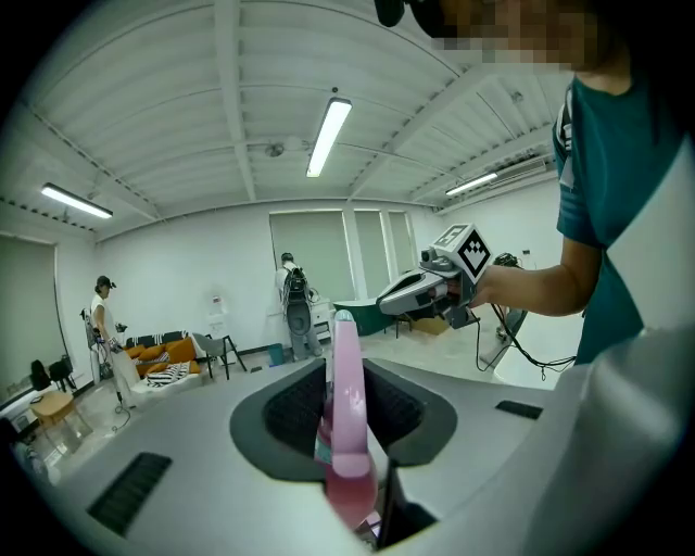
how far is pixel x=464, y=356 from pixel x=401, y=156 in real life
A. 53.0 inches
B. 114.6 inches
B
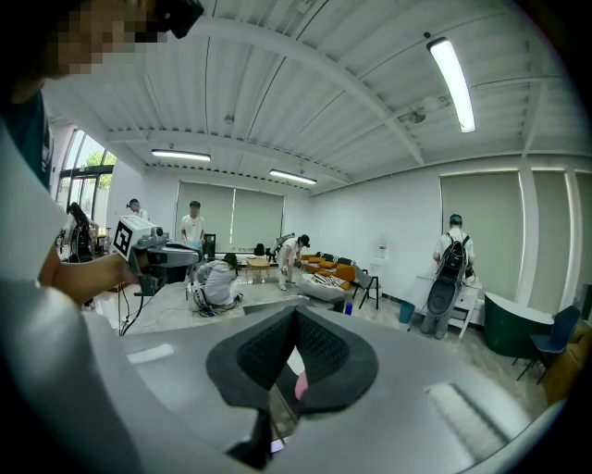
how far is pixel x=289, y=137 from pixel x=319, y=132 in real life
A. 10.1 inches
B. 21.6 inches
B
